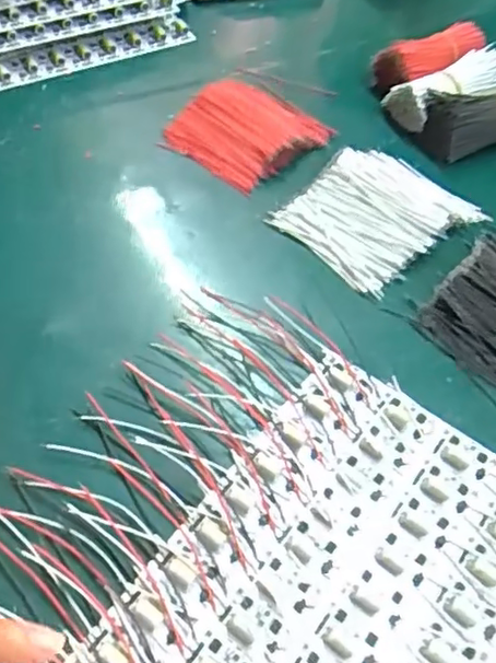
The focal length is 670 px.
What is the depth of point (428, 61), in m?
0.504
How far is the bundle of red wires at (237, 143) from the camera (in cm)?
48.2
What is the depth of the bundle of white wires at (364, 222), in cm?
43.4
